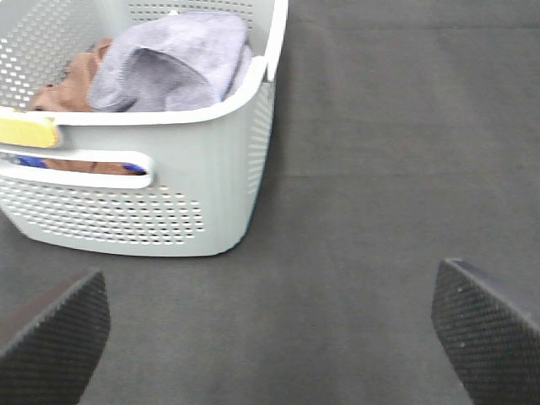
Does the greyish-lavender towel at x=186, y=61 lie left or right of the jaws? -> left
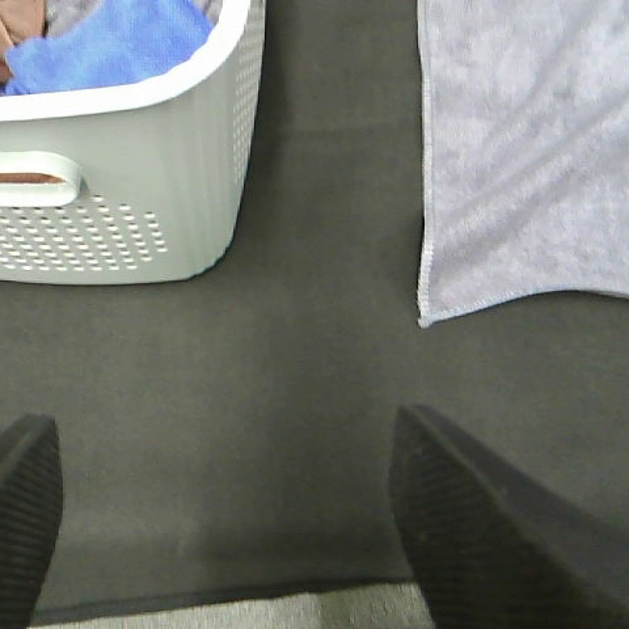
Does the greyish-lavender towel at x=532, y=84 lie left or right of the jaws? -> right
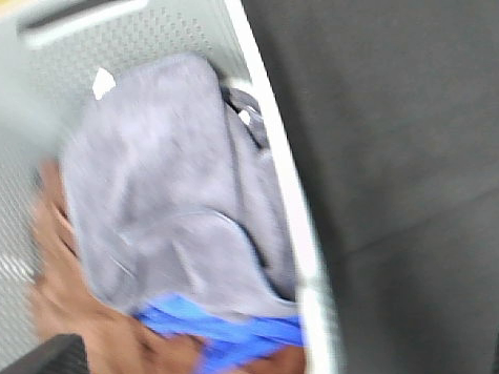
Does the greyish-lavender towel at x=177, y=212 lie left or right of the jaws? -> left
